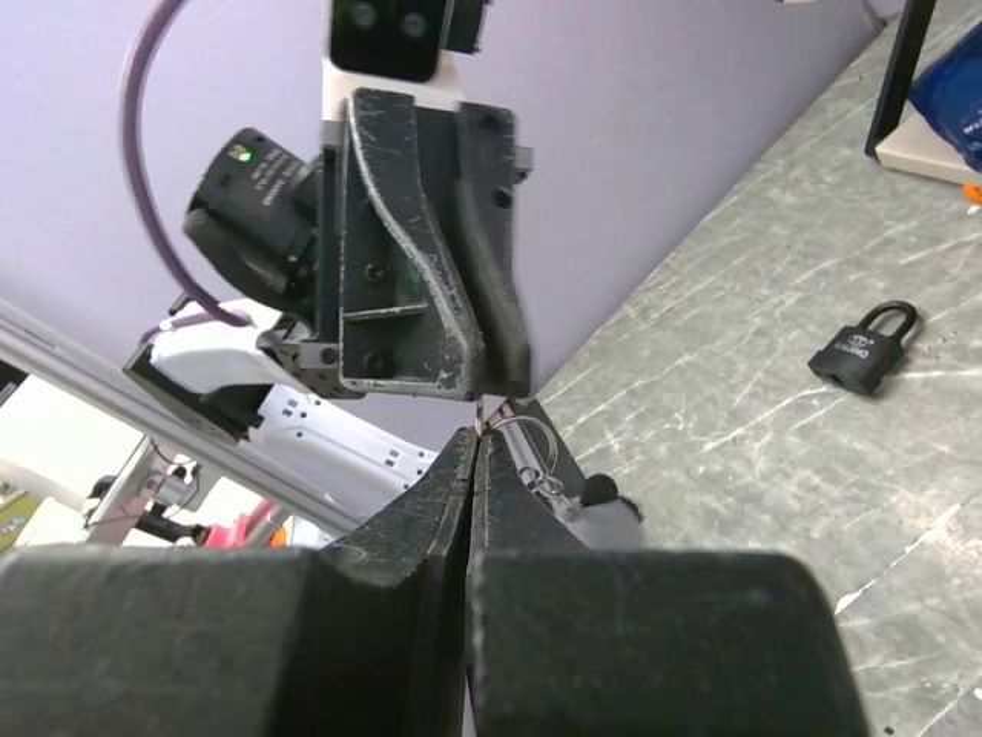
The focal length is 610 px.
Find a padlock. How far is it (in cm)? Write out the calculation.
Position in the image: (861, 353)
Opposite edges: (834, 383), (912, 305)
Apparent span = sqrt((912 - 834)**2 + (383 - 305)**2) = 110 px
True span ~ 9.1 cm
Distance from the camera = focal length * true span / apparent span = 610 * 9.1 / 110 = 50.5 cm
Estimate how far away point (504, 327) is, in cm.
15.1
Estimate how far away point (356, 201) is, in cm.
20.1
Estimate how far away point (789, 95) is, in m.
0.825
